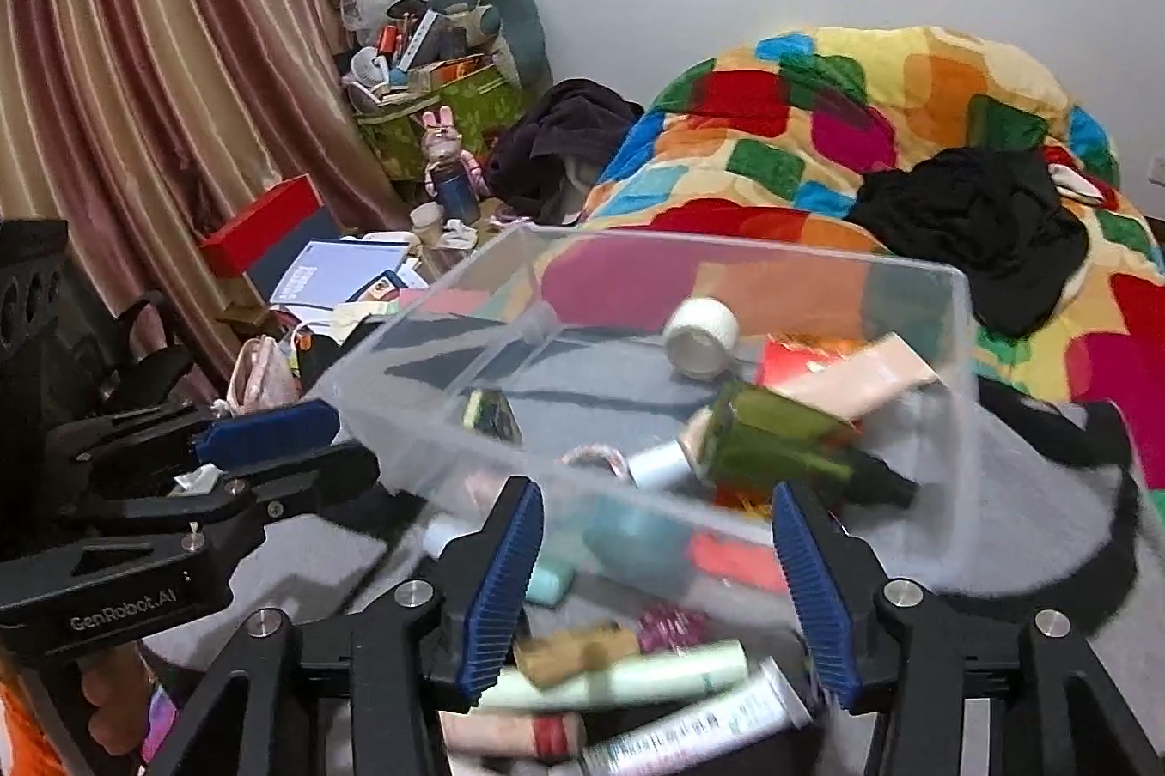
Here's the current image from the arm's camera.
Q1. Suppose the beige tube gets towed away from the teal tape roll located at (634, 534). Which side of the beige tube is at the back, right or left?
A1. Left

Q2. Which way do you tap the green bottle located at (776, 435), left or right in this view, to open the gap between it and the small green-yellow block located at (492, 418)?
A2. Right

Q3. Which side should I shove the beige tube from, right or left, so it slides out of the frame across the closer side edge?
A3. Left

Q4. Which statement about distance from the camera is true: the white tape roll located at (703, 332) is nearer or the teal tape roll located at (634, 534) is nearer?
A4. The teal tape roll is nearer

Q5. If the green bottle located at (776, 435) were moved halfway toward the small green-yellow block located at (492, 418), would it then be left of the small green-yellow block located at (492, 418) in the camera's view?
A5. No

